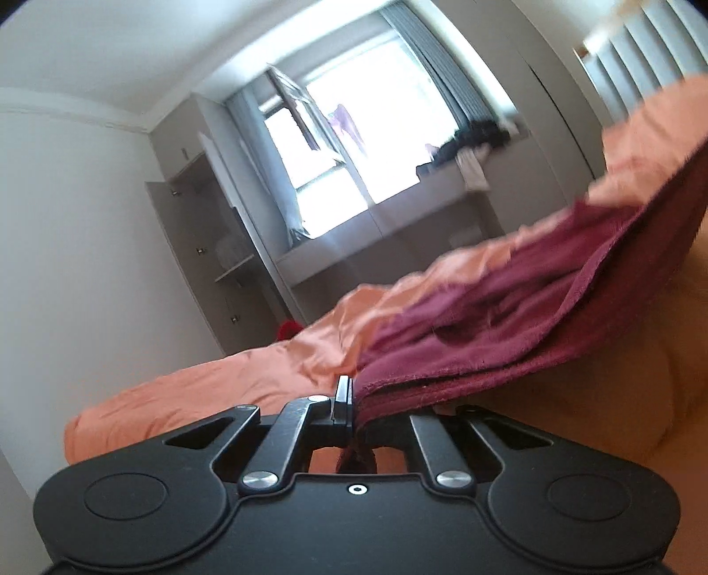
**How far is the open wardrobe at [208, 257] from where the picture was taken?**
7.6 feet

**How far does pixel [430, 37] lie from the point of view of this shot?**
6.4 feet

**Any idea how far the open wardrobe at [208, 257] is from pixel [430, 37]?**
8.1 feet

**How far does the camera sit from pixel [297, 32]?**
6.3 feet

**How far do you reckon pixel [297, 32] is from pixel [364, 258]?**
6.4 feet

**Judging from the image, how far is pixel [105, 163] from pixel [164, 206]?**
2.0 feet

